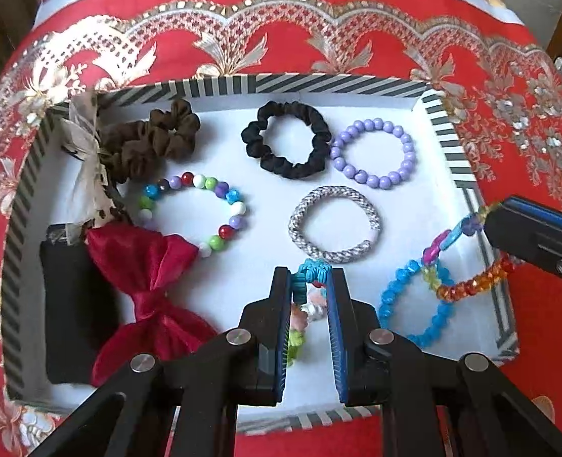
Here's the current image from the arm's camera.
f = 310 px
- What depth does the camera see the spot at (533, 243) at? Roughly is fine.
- I'd say 9 centimetres.
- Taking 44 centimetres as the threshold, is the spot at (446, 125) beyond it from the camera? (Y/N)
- N.
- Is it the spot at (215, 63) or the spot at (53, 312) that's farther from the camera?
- Probably the spot at (215, 63).
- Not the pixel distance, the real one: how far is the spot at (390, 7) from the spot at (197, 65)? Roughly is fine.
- It's about 22 centimetres.
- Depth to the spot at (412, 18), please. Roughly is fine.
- It's 27 centimetres away.
